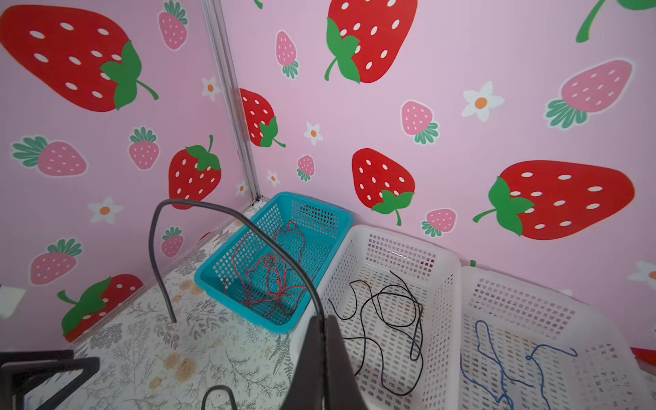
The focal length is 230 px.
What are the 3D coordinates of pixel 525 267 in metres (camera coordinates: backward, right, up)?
(-0.512, 0.449, -0.142)

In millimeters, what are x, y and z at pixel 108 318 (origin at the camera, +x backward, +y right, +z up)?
(-580, -545, -282)

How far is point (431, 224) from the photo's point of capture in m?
0.587

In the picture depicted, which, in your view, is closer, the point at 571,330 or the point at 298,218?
the point at 571,330

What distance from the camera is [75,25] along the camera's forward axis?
0.415 m

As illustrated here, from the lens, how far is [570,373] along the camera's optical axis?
43.8cm

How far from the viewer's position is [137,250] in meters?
0.617

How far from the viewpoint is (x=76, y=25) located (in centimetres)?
41.6

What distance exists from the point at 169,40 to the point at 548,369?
1.048 meters

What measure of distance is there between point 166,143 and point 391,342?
707 millimetres

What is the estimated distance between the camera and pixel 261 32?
575mm

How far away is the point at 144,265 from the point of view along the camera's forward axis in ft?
2.114

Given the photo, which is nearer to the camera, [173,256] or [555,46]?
[555,46]

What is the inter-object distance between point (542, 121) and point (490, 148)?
8.0 centimetres

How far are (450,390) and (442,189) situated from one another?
1.171ft

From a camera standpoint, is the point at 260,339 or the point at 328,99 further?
the point at 328,99

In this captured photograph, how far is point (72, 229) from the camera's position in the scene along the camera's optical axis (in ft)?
1.611
